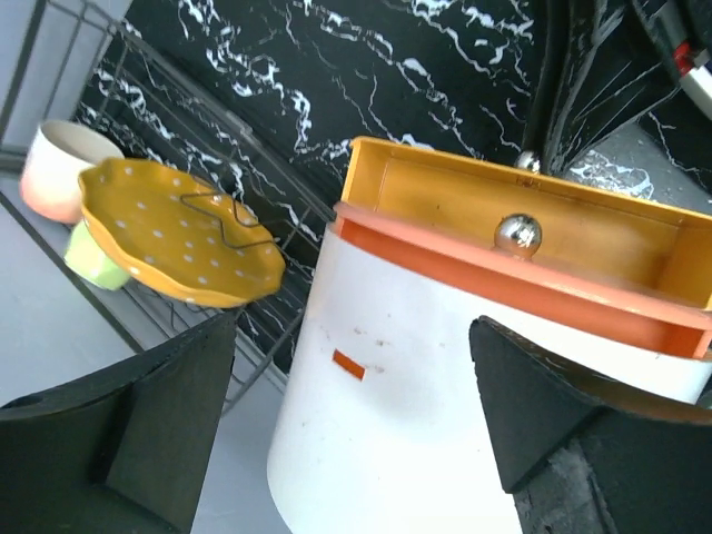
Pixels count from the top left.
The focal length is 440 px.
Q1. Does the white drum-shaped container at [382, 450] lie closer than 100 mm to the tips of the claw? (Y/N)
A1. Y

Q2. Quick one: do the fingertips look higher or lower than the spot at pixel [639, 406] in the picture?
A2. higher

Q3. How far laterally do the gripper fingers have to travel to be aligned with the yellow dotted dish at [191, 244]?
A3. 153 mm to the left

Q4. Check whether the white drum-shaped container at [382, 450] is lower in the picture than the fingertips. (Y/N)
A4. Y

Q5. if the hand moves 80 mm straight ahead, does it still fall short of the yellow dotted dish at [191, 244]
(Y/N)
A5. Y

